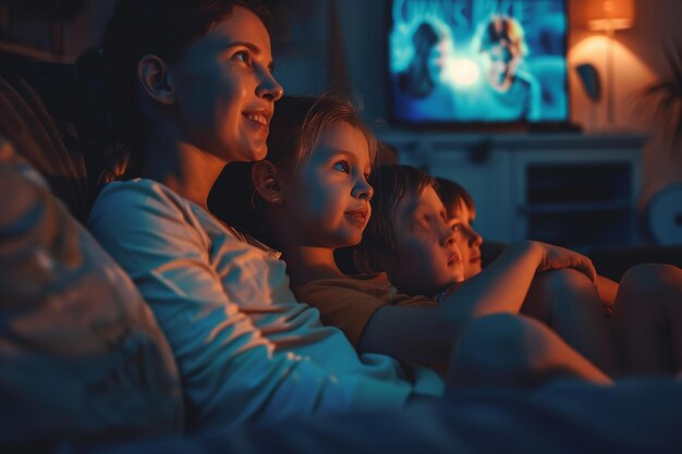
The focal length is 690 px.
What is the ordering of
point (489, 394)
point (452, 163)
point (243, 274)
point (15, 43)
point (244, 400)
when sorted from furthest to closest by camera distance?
point (452, 163)
point (15, 43)
point (243, 274)
point (244, 400)
point (489, 394)

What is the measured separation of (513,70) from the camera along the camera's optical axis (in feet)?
13.8

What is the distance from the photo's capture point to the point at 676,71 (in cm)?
434

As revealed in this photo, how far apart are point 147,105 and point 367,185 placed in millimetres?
382

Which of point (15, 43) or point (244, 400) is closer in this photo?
point (244, 400)

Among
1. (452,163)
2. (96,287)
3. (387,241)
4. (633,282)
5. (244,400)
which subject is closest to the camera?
(96,287)

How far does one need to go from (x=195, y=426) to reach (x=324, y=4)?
148 inches

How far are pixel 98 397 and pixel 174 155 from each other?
1.79 feet

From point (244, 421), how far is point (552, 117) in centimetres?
392

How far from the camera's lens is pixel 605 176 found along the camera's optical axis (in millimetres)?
4312

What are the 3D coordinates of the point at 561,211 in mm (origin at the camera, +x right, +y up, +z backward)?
(1373, 95, -4309)

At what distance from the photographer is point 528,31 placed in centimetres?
427

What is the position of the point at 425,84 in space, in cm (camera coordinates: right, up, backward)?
(50, 85, -411)

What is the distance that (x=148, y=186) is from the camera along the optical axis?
0.84 meters

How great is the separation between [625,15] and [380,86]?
153cm

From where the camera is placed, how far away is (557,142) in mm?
4000

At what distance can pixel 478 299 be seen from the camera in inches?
35.3

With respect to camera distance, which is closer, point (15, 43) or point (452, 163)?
point (15, 43)

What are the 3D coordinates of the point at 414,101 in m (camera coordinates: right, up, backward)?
(0.44, 0.74, -4.11)

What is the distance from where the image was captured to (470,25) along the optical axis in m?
4.16

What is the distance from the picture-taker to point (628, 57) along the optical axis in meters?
4.73

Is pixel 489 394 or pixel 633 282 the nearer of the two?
pixel 489 394

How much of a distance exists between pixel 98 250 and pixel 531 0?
413cm
